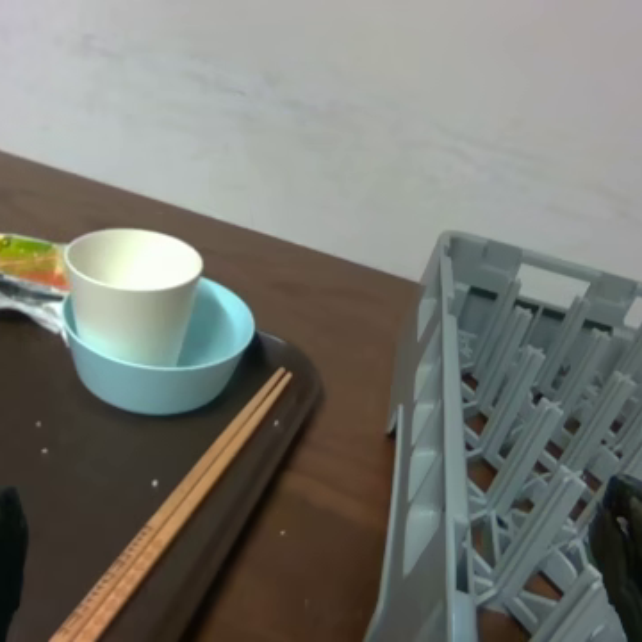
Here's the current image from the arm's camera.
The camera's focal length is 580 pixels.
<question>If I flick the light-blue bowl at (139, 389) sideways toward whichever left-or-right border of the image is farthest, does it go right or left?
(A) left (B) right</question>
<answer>B</answer>
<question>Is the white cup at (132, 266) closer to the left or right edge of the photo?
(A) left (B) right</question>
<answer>A</answer>
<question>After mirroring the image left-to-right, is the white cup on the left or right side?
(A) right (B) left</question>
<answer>A</answer>
